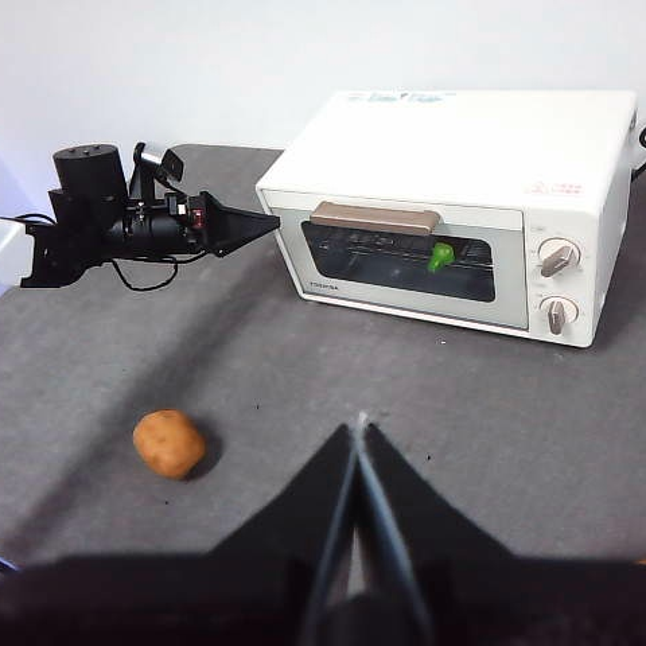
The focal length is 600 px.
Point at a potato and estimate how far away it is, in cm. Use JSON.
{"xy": [167, 440], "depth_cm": 63.4}
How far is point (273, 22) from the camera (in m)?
0.947
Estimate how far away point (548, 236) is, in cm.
54.7
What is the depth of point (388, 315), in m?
0.764
